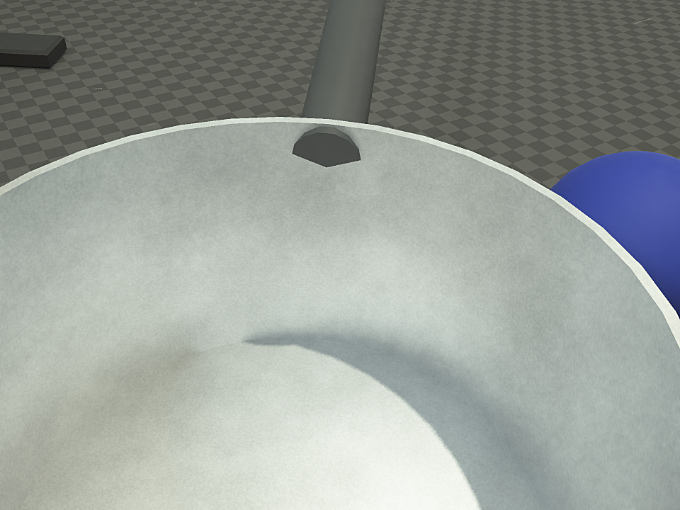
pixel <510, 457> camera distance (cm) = 21.7
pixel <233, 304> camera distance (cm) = 24.0
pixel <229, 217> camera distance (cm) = 21.6
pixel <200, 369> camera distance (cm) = 24.1
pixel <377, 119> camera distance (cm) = 39.8
